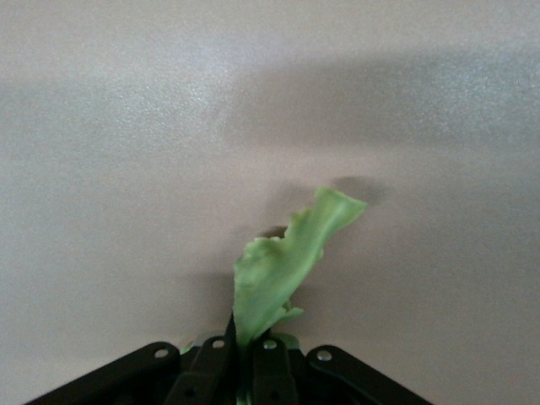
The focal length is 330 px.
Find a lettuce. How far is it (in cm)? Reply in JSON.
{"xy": [283, 266], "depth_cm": 12.5}
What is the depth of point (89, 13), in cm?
12.5
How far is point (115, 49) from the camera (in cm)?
12.7
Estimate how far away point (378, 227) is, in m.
0.139
